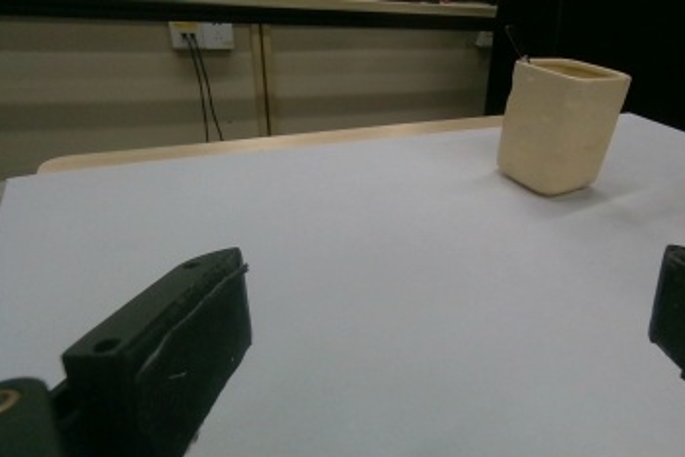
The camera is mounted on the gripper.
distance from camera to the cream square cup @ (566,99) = 346 millimetres
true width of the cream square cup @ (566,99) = 98 millimetres
